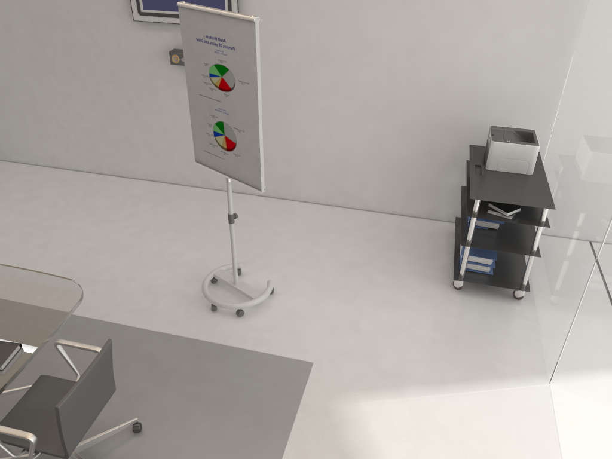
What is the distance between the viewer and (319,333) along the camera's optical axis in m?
3.78

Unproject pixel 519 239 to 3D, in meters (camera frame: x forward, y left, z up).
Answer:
(4.02, -1.62, -0.07)

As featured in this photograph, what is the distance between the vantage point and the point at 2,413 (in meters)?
3.17

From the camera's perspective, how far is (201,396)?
3.30 meters

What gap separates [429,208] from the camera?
5079 millimetres

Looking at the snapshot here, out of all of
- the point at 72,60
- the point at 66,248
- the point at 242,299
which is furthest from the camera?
the point at 72,60

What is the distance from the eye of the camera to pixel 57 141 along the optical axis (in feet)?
18.9

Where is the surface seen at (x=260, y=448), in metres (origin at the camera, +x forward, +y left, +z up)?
(2.99, 0.25, -1.24)

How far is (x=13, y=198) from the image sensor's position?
538cm

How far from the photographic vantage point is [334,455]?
2.97 meters

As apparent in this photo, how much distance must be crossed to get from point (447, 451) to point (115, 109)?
439 cm

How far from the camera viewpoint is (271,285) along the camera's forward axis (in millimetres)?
4071

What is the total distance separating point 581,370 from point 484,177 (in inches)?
64.3

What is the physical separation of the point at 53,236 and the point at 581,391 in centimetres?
431

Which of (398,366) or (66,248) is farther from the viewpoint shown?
(66,248)

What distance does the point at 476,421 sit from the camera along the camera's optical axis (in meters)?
3.17

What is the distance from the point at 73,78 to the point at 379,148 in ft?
10.3

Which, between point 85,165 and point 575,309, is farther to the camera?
point 85,165

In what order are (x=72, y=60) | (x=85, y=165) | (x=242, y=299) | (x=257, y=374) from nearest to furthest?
(x=257, y=374)
(x=242, y=299)
(x=72, y=60)
(x=85, y=165)

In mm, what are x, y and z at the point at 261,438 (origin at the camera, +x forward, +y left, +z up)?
(3049, 256, -1202)

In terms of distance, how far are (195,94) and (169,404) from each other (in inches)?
77.0

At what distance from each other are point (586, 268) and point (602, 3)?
180 centimetres

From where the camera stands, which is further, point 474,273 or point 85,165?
point 85,165
